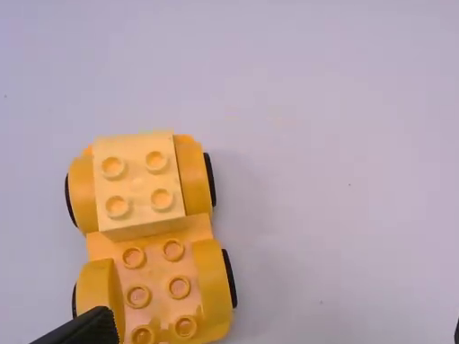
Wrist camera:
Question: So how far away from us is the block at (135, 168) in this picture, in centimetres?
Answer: Around 13.7 centimetres.

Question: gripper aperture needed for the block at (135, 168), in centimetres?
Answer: Around 3.1 centimetres.

